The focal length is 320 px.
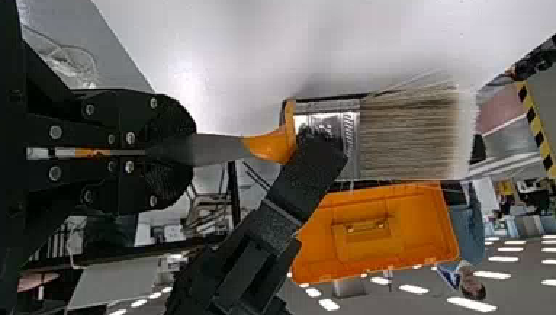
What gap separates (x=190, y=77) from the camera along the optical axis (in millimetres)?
448

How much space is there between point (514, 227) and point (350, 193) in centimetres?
962.4

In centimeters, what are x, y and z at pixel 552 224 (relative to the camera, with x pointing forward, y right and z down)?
(767.5, 696.5, 169.9)

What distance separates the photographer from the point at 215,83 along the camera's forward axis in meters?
0.470

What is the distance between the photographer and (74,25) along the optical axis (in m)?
1.357

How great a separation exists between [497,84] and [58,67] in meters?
2.858

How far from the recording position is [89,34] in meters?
1.416

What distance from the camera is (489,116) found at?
2.963 m

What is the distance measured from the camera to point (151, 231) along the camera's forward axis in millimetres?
7608

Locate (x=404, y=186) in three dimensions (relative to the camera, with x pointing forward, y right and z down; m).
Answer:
(0.717, 0.292, 0.067)

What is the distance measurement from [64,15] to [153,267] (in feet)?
3.920

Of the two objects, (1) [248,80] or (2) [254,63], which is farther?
(1) [248,80]

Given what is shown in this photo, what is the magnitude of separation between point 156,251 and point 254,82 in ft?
4.479

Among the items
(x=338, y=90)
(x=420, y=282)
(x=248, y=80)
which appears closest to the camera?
(x=248, y=80)

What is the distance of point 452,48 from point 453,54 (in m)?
0.019

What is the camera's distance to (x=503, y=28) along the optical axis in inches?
16.27

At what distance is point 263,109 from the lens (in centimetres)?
58.0

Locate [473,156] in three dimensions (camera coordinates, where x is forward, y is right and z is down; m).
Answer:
(0.517, 0.331, -0.003)

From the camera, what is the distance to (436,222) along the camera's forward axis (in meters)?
0.698

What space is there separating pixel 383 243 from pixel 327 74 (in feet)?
1.325

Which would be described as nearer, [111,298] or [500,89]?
[111,298]

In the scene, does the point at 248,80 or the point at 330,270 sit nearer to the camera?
the point at 248,80

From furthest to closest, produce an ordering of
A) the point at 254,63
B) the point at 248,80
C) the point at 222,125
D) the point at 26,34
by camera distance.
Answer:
the point at 26,34 > the point at 222,125 > the point at 248,80 > the point at 254,63
